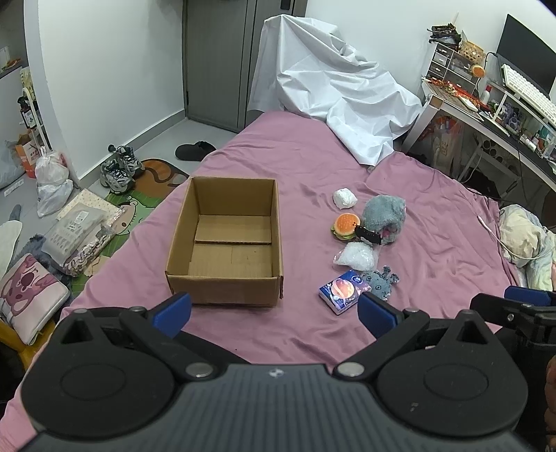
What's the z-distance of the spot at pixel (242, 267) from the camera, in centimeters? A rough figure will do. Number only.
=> 43
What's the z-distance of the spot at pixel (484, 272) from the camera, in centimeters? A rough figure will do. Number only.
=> 46
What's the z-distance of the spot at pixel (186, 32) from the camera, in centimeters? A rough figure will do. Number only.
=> 117
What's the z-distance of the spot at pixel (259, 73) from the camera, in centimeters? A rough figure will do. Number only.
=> 86
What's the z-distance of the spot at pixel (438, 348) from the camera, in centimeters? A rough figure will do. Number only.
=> 6
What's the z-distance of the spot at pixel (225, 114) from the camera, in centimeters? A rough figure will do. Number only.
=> 151
